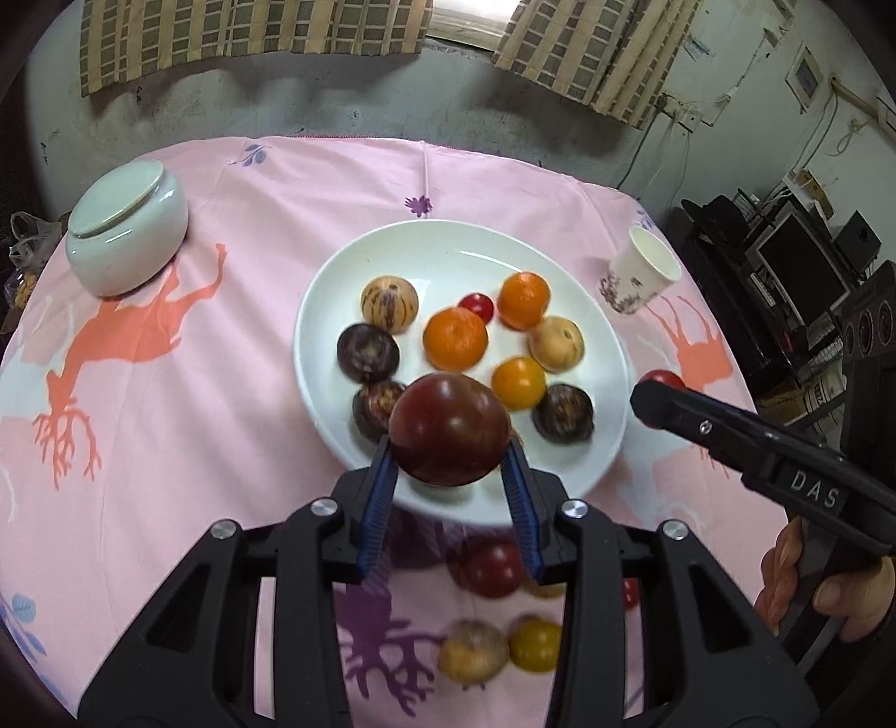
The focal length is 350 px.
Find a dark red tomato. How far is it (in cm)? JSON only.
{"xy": [449, 429], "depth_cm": 9.7}
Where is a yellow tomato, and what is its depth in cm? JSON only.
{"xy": [518, 382], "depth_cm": 22.4}
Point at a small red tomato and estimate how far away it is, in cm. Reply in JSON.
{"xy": [476, 306], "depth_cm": 25.9}
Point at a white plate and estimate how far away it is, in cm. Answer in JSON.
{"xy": [336, 280], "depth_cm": 24.5}
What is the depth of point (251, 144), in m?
0.329
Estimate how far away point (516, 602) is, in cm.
17.9
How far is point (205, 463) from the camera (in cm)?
17.2
